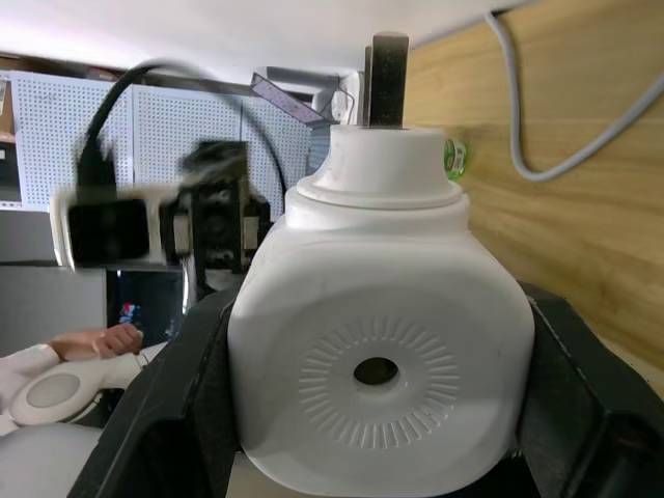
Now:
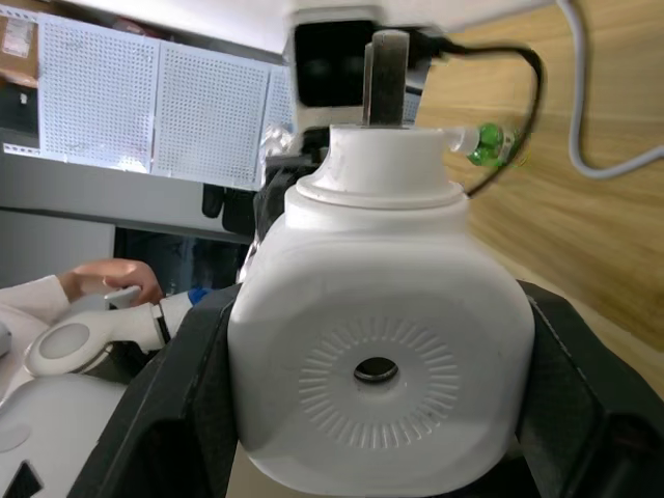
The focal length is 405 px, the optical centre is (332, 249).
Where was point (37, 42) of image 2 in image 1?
[11, 98]
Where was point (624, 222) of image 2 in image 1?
[566, 220]
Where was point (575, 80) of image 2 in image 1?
[510, 90]
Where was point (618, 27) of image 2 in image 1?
[540, 40]
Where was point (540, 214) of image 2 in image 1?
[494, 219]
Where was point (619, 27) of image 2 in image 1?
[540, 39]
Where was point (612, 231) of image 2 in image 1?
[557, 230]
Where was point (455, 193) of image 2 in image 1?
on the gripper
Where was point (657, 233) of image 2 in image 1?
[594, 228]
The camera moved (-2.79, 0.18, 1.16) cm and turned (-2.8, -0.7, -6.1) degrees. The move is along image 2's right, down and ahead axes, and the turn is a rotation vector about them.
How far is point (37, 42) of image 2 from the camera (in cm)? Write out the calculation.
Match in image 1: (11, 98)
Lens distortion: too large to triangulate
Depth by eye ≈ 131.8 cm
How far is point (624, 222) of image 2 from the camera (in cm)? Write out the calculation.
Match in image 1: (566, 220)
Lens distortion: small
Without the rotation = (566, 220) rotated by (2.8, 0.7, 6.1) degrees = (576, 225)
Parallax in x = 576 - 624 = -48 px
Pixels from centre = 576 - 332 = 244 px
Depth = (focal length × move right - pixels from centre × move ahead) / parallax = (405 × (-2.79) - 244 × 1.16) / (-48) = (-1129.95 - 283.04) / (-48) = -1412.99 / (-48) = 29.4 cm
